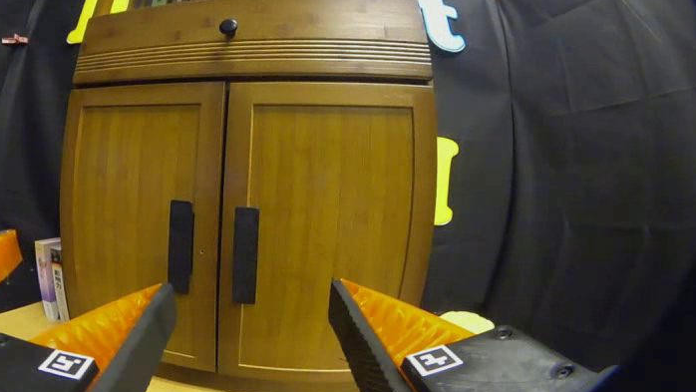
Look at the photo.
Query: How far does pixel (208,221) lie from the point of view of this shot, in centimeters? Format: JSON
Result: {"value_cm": 39.2}
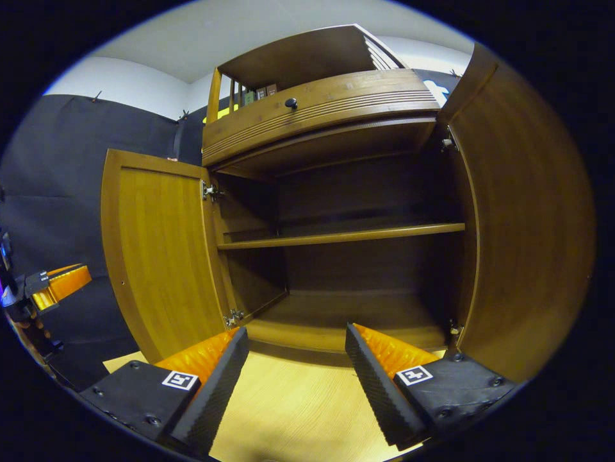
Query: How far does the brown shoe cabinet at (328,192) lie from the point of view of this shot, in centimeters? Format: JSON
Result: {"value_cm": 64.4}
